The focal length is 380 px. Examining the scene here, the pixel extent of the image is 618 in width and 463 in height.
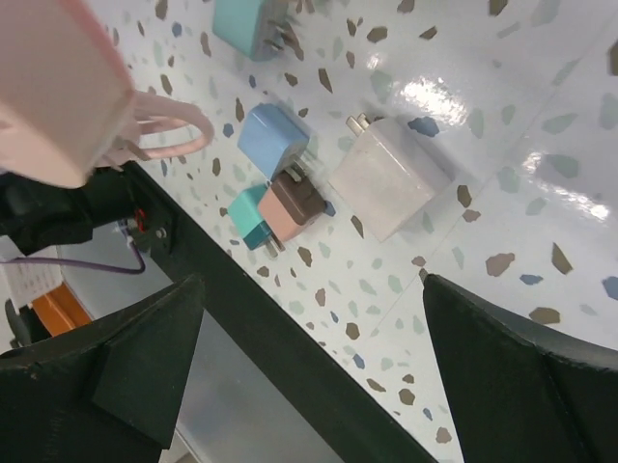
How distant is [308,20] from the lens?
24.9cm

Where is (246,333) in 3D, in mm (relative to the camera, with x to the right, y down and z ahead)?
(-82, 112, 445)

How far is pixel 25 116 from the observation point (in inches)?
2.86

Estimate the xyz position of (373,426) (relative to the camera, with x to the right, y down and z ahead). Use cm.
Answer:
(5.4, 18.1, 36.1)

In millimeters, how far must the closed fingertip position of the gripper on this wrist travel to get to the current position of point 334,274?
175

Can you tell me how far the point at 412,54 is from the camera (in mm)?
215

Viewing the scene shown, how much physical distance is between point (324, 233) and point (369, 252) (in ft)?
0.139

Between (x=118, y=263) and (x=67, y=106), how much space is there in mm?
628

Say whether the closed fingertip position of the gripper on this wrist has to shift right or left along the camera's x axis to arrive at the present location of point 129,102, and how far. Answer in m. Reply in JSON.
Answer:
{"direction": "left", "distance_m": 0.045}

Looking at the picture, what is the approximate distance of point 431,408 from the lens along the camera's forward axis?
0.308m

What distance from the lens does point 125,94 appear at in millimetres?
90

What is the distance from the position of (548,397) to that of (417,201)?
0.511 ft

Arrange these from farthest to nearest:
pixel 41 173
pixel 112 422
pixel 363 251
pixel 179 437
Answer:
pixel 179 437, pixel 363 251, pixel 41 173, pixel 112 422

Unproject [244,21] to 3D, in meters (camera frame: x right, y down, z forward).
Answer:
(-0.047, -0.142, 0.248)

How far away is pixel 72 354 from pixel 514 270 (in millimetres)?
223

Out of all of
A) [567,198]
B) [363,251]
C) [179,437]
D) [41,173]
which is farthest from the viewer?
[179,437]

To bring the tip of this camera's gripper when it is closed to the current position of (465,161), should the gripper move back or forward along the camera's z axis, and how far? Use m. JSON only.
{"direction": "forward", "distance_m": 0.069}

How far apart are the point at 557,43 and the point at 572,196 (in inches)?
2.88

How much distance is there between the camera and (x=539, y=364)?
0.072 m

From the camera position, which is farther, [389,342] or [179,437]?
[179,437]

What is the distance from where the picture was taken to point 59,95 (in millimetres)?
76

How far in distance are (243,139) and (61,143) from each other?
0.216 metres

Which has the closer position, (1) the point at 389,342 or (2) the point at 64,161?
(2) the point at 64,161

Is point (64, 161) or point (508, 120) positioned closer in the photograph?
point (64, 161)

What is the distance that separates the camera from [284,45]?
26.9 cm

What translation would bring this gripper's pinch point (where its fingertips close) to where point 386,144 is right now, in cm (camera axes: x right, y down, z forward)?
(4.1, -7.1, 6.7)

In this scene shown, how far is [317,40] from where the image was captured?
0.822 feet
